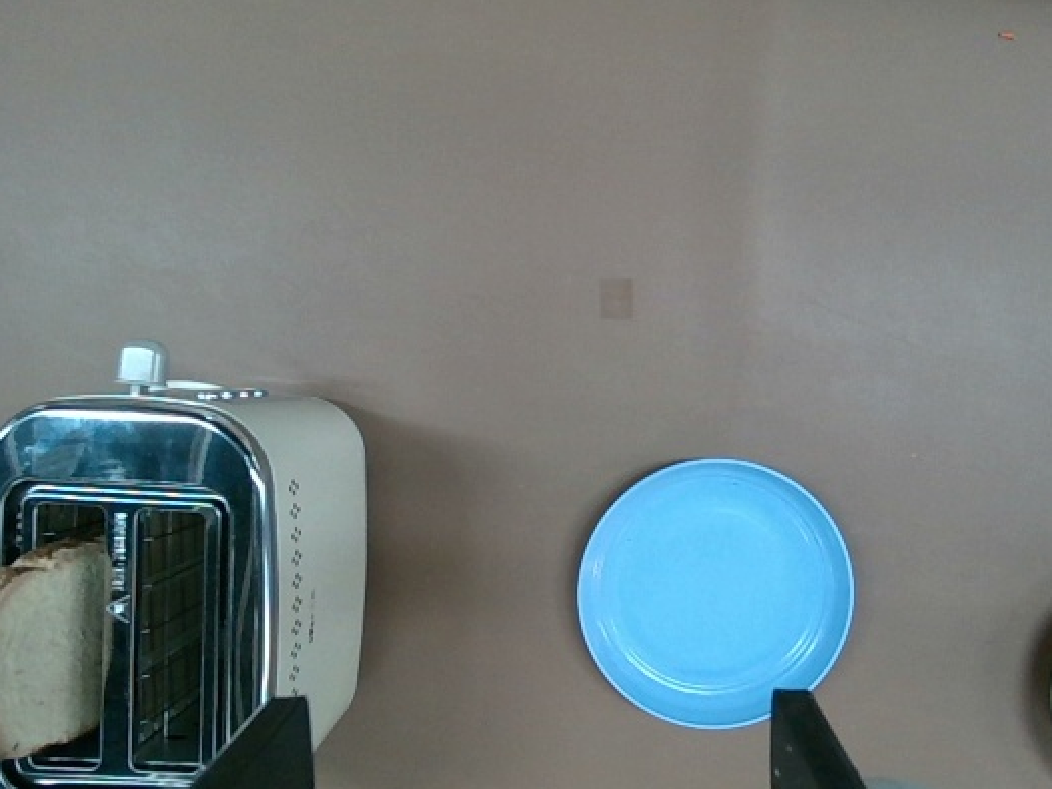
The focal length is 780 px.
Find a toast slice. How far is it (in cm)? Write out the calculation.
Position in the image: (29, 649)
Edge pixels: (29, 551), (29, 755)
Size in pixels = 755 - 551 = 204 px
Real size ≈ 10.0 cm
Depth = focal length × real size / size in pixels = 780 × 10.0 / 204 = 38.2 cm
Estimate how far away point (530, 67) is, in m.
0.56
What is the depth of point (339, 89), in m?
0.56
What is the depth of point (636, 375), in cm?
57.4
